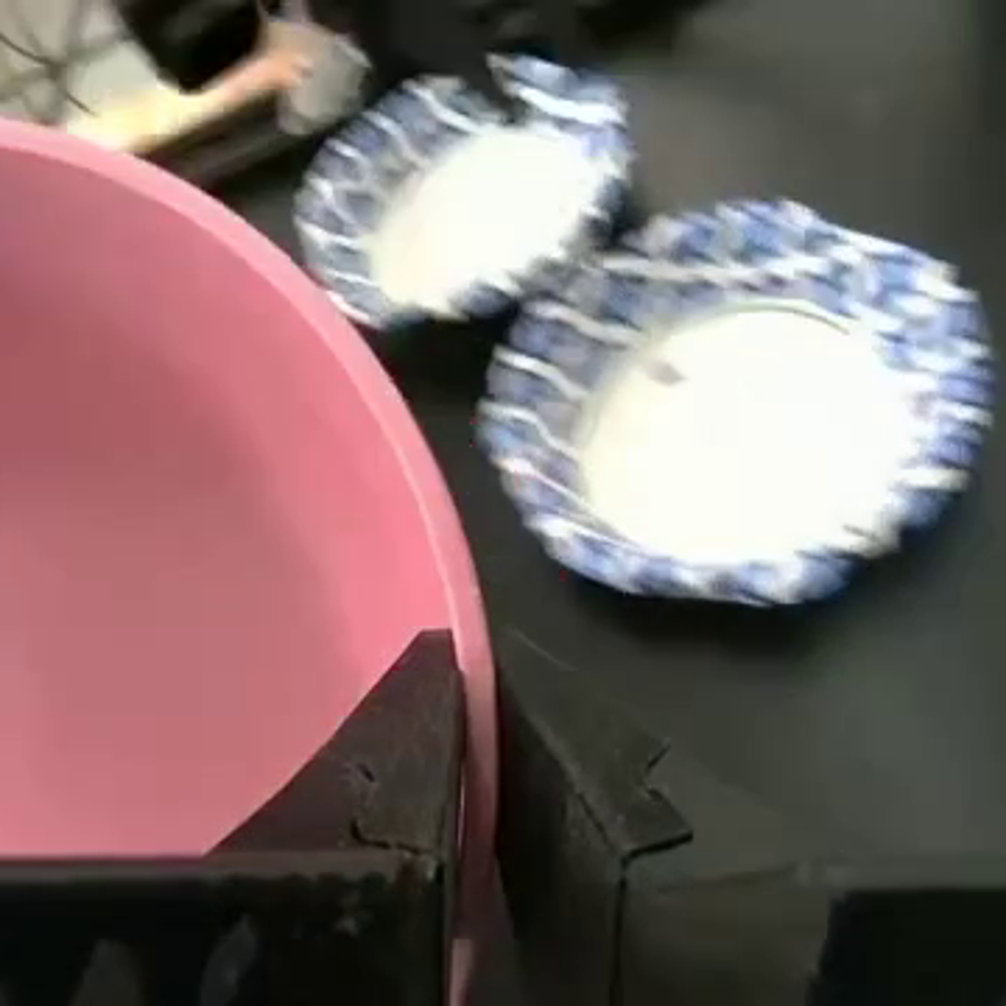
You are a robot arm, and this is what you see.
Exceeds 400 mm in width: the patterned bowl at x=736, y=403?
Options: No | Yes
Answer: No
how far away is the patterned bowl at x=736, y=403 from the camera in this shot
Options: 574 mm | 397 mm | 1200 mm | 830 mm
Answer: 397 mm
